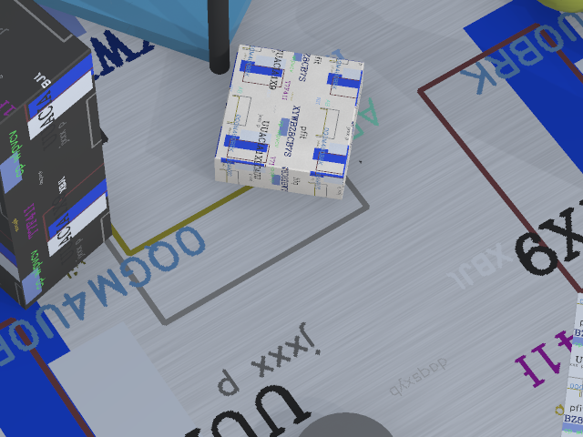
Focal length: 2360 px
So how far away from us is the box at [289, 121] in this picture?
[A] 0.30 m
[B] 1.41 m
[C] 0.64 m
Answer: B
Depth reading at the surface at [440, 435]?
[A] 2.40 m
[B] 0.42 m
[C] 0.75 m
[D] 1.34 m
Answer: D
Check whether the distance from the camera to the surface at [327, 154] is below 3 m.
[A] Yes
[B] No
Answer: A
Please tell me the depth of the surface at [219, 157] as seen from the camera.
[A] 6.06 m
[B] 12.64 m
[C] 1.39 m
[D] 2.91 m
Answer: C
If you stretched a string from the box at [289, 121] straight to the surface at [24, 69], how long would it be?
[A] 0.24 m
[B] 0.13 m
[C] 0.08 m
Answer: A
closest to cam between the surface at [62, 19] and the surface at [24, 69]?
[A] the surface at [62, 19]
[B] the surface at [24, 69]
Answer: B
